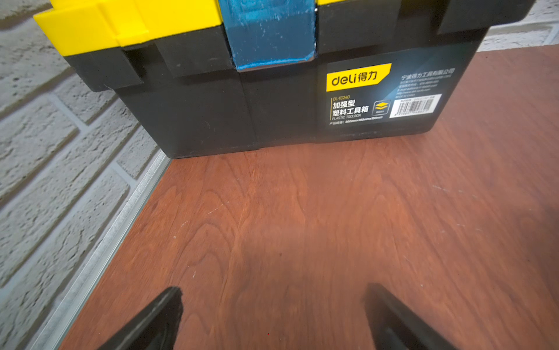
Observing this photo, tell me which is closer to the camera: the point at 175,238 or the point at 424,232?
the point at 424,232

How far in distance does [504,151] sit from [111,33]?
1.209ft

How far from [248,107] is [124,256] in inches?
7.50

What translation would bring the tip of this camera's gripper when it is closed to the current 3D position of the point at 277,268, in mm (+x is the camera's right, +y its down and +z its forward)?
(2, 20, 71)

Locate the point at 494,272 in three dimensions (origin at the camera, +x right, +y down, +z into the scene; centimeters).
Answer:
(15.7, 6.2, 14.0)

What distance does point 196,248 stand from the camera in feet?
0.627

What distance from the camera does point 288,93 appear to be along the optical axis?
186 millimetres

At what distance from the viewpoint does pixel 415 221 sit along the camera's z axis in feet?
0.562

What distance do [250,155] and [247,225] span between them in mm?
91

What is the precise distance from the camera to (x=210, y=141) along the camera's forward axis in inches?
9.45

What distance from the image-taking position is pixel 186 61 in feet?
0.529

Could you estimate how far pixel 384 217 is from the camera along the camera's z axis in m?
0.178

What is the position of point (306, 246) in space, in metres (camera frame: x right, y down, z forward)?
(0.027, 0.055, 0.173)

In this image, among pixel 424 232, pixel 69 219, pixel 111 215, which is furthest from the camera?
pixel 111 215

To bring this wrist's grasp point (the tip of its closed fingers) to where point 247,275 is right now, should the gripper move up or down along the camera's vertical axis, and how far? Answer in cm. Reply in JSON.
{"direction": "down", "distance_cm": 2.6}

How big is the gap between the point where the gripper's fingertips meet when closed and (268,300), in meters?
0.069

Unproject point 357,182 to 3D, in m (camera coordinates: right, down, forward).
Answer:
(0.085, 0.003, 0.204)

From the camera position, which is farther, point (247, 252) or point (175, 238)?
point (175, 238)

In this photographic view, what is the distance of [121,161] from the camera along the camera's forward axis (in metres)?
0.289

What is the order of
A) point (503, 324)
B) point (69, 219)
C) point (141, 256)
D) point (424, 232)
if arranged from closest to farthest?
1. point (503, 324)
2. point (424, 232)
3. point (141, 256)
4. point (69, 219)

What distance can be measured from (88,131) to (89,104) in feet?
0.105

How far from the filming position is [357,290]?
0.147 meters

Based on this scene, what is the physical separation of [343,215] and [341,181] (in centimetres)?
3.8

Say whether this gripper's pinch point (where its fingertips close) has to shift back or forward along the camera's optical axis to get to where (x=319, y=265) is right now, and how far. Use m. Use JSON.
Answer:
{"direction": "forward", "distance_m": 0.067}

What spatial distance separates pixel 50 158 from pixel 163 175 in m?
0.108

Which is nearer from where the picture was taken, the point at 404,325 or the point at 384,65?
the point at 404,325

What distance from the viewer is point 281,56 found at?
153mm
